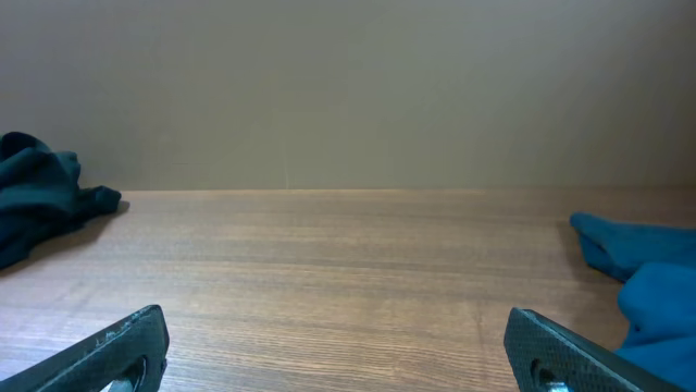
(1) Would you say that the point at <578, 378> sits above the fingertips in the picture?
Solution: no
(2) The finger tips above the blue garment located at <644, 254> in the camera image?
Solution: no
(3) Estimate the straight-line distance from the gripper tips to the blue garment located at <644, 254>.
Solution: 37.6 cm
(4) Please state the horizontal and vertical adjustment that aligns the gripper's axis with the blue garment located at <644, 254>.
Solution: right: 28.7 cm, then down: 12.0 cm
